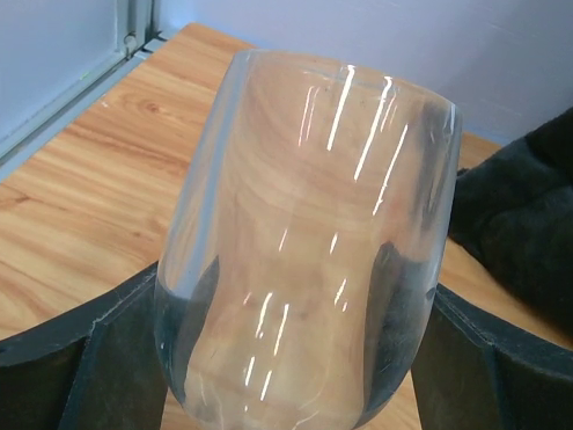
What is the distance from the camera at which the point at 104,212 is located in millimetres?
268

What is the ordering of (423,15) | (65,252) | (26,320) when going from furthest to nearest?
(423,15), (65,252), (26,320)

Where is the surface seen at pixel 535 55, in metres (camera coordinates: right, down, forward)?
(0.221, -0.142, 0.394)

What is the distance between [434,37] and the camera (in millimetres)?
406

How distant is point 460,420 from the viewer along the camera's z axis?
0.309 ft

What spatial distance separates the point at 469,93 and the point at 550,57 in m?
0.072

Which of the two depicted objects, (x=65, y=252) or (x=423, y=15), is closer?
(x=65, y=252)

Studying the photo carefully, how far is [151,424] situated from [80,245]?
15.9cm

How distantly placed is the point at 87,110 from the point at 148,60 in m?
0.088

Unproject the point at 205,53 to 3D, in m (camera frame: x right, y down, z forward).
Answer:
(-0.074, -0.148, 0.417)

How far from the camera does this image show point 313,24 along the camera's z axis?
428mm

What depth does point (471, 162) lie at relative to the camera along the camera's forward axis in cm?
41.2

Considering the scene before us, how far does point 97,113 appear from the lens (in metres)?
0.325

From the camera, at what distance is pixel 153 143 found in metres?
0.319

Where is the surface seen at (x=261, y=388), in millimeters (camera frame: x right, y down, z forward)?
(-6, 38, 98)

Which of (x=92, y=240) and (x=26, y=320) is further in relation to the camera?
(x=92, y=240)

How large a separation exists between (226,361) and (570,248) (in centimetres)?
24.4

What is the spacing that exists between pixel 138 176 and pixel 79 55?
0.183 m

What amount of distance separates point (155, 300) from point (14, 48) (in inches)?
11.66

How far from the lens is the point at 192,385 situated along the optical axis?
0.339 ft

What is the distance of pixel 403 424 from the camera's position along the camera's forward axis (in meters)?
0.226

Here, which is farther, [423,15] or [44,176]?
[423,15]

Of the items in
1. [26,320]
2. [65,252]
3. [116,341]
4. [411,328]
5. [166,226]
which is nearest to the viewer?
[116,341]
